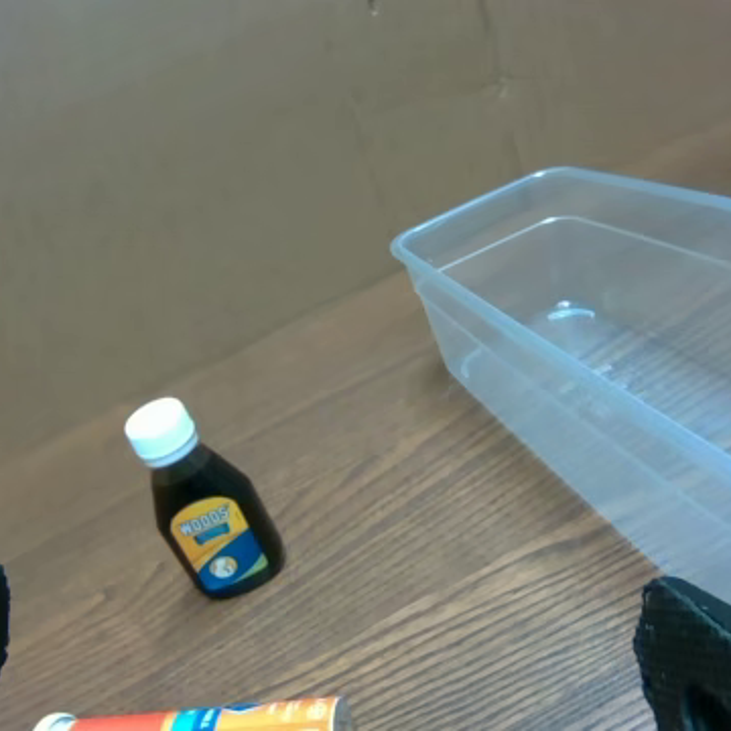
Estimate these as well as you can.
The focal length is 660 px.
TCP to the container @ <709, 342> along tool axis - 26.4cm.
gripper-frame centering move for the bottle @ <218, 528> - Left by 5.1cm; down by 14.3cm.
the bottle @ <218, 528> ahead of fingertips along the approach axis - 18.7cm.
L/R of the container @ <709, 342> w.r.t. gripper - Right.
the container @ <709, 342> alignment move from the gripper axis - Right by 21.6cm; down by 7.6cm.
